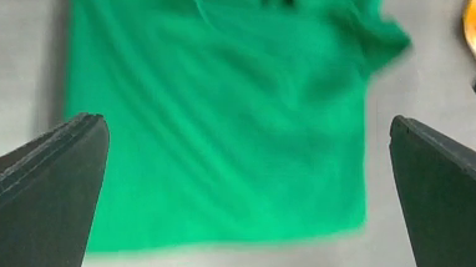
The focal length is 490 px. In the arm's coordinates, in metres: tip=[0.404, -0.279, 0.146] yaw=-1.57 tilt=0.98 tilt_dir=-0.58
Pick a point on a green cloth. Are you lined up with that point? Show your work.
Green cloth: pixel (228, 31)
Spot straight below the gripper: (93, 80)
Gap right in the picture ≈ 0.079 m
Gap up in the picture ≈ 0.023 m
Picture right, in the arm's axes = (cos(yaw), sin(yaw)) = (cos(-1.57), sin(-1.57)) = (0.001, -1.000)
Picture up, in the arm's axes = (-sin(yaw), cos(yaw)) = (1.000, 0.001)
Move = gap right * picture right + gap up * picture up = 0.079 * (0.001, -1.000) + 0.023 * (1.000, 0.001) = (0.023, -0.079) m
Target = tip + move = (0.404, -0.279) + (0.023, -0.079) = (0.427, -0.358) m
Length of the move = sqrt(0.023^2 + (-0.079)^2) = 0.082 m
Lined up (within 0.02 m)? 0.082 >= 0.02, so no
